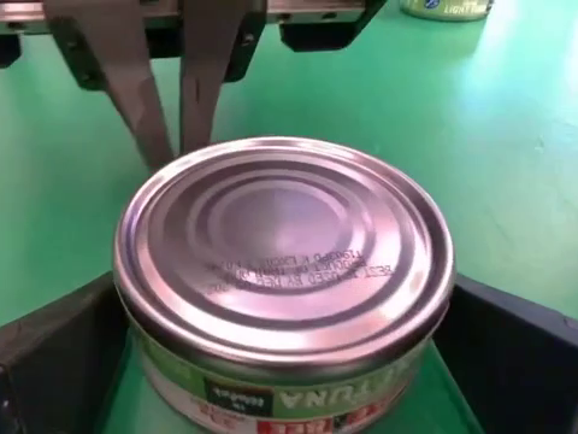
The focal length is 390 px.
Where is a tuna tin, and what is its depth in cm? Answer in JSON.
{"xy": [285, 270], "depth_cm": 8.0}
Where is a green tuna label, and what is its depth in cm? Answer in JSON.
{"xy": [253, 399], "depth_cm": 7.2}
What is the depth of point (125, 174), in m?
0.176
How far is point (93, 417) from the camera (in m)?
0.085
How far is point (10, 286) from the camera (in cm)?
12.6
